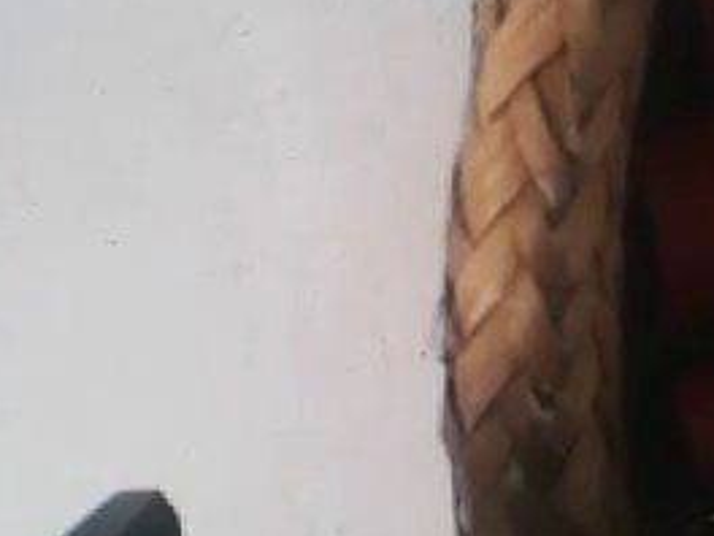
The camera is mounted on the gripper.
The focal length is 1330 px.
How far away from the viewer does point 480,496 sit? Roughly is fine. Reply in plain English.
From the lens, point 480,496 is about 11 centimetres away.
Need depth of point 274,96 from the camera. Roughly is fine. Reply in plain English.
In camera coordinates, point 274,96 has a depth of 34 centimetres.
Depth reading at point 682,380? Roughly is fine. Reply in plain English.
Point 682,380 sits 33 centimetres from the camera.
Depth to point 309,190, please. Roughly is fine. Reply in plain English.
Along the camera's viewing axis, point 309,190 is 34 centimetres out.
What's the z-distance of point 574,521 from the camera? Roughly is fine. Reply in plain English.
By my estimate, point 574,521 is 11 centimetres from the camera.
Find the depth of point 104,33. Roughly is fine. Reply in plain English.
In this image, the depth of point 104,33 is roughly 34 centimetres.
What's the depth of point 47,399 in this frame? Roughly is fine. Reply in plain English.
Seen from the camera, point 47,399 lies at a depth of 34 centimetres.
